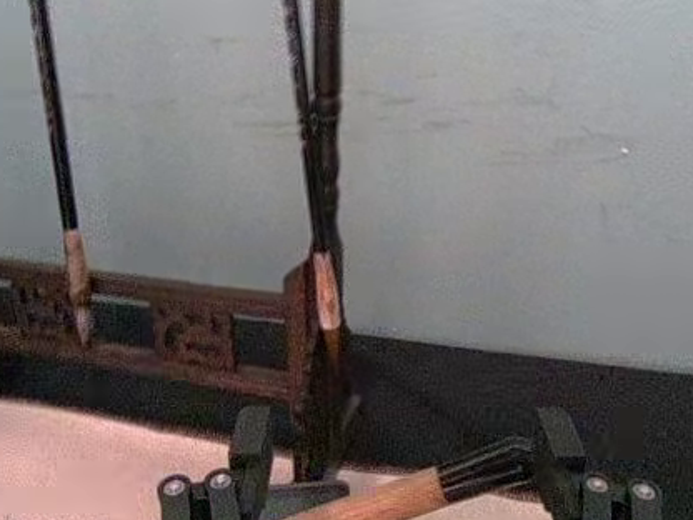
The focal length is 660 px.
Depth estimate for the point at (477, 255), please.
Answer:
46.8 cm.
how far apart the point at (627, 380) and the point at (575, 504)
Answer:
33.3 cm.
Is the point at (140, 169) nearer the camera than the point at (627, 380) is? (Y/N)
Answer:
N.
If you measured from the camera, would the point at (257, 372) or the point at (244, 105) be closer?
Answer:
The point at (257, 372).
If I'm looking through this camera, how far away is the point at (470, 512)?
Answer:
33.7 cm.
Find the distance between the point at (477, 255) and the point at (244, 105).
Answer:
20.1 cm.
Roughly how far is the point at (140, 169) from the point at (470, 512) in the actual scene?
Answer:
35.6 cm.
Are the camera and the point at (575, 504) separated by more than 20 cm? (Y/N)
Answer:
N.
